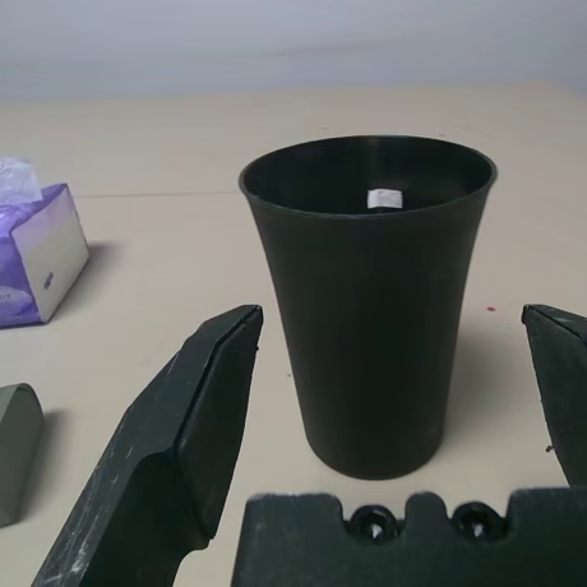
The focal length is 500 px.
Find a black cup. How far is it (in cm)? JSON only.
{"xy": [371, 309], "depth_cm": 14.8}
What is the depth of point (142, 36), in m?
1.05
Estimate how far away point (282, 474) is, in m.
0.20
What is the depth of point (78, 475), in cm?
20.5
